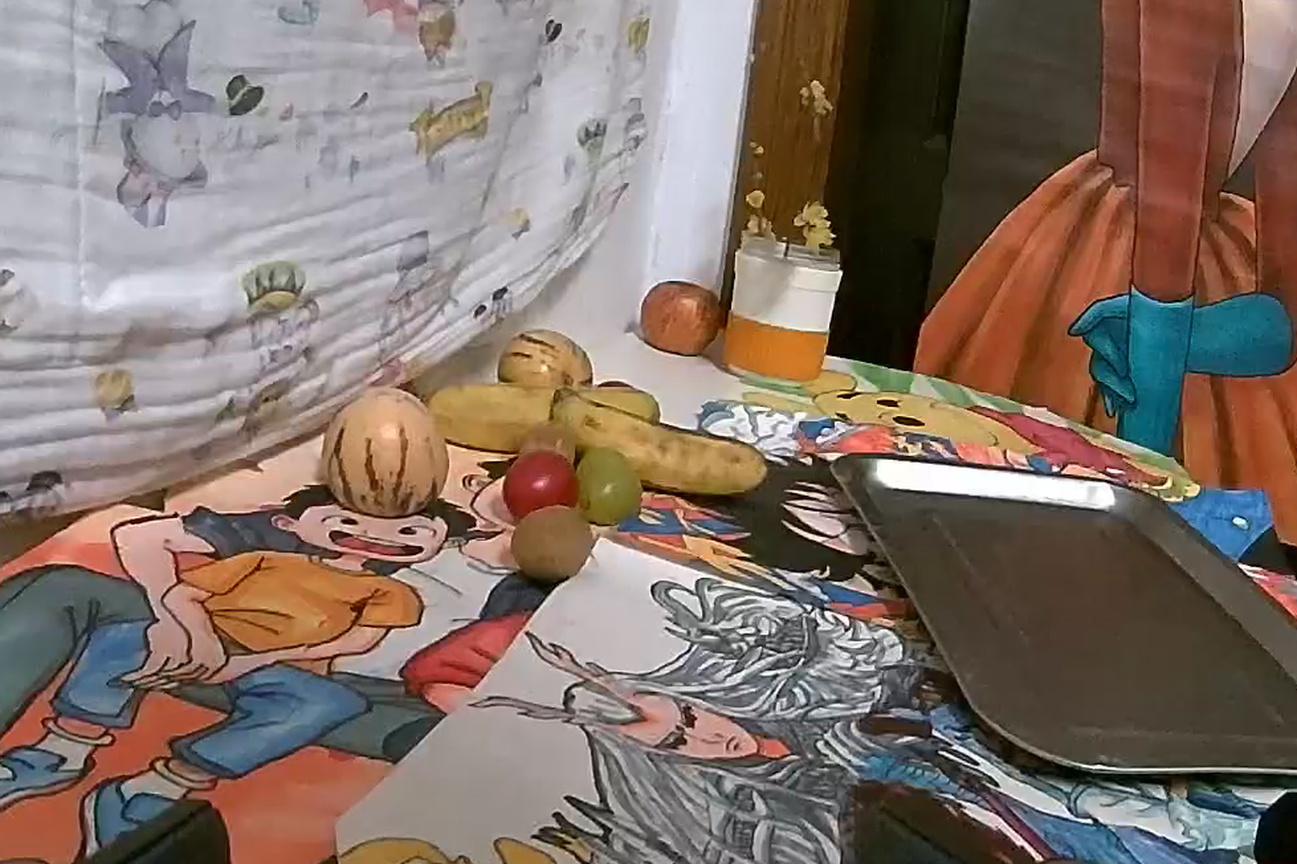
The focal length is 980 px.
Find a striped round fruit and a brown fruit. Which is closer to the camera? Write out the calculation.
Striped round fruit: pixel (382, 457), depth ≈ 36.5 cm
Brown fruit: pixel (682, 313), depth ≈ 74.5 cm
Compare the depths: 36.5 < 74.5
Closer to the camera: striped round fruit
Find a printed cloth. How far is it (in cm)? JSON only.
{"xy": [5, 80], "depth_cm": 20.9}
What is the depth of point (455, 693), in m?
0.268
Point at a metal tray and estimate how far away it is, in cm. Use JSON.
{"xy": [1096, 631], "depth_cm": 35.6}
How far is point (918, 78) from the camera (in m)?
0.851
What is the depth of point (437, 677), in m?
0.275
